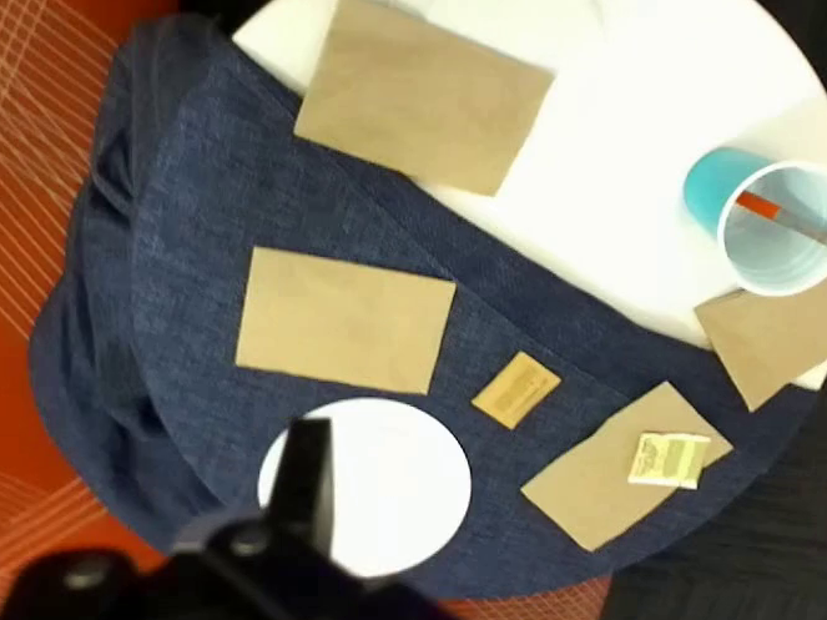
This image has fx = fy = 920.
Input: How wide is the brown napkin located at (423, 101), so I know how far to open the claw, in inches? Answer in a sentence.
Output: The span of the brown napkin located at (423, 101) from edge to edge is 4.1 in.
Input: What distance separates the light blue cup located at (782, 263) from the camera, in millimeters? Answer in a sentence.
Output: The light blue cup located at (782, 263) is at a depth of 657 mm.
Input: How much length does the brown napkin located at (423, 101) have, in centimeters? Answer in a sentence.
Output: A ruler laid along the brown napkin located at (423, 101) would read about 16.3 cm.
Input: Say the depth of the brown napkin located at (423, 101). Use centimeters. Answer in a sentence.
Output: The camera is separated from the brown napkin located at (423, 101) by 67.3 cm.
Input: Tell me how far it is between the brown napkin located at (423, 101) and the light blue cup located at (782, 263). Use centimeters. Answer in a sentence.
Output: The actual distance between the brown napkin located at (423, 101) and the light blue cup located at (782, 263) is close to 28.5 cm.
